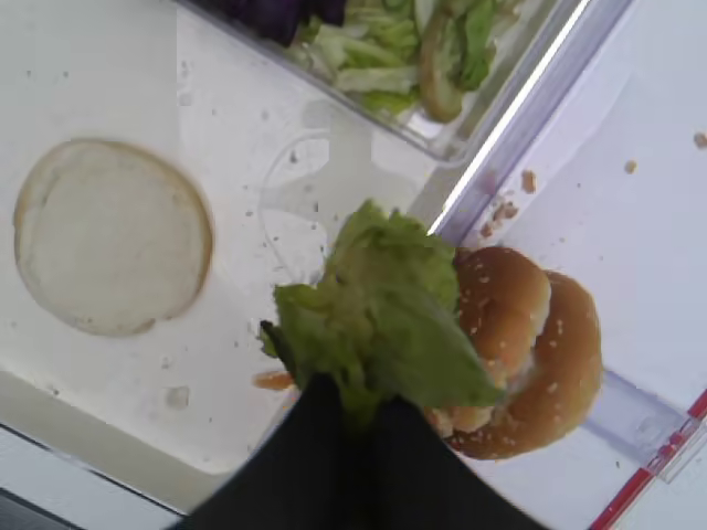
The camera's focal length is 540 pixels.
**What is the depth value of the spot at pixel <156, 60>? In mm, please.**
Approx. 246 millimetres.

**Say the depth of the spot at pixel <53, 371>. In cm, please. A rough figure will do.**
Approx. 28 centimetres.

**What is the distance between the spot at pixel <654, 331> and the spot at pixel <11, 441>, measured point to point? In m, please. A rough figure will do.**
Approx. 0.34 metres.

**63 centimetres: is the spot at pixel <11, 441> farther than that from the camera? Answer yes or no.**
No.

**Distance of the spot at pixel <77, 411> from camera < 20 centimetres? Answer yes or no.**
No.

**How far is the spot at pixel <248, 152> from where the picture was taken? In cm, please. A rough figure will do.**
Approx. 26 centimetres.

